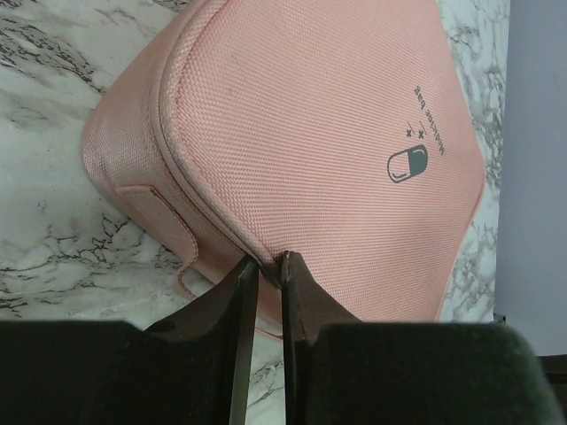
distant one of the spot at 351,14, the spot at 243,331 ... the spot at 351,14
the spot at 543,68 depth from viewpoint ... 0.671 metres
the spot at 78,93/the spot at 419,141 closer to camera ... the spot at 78,93
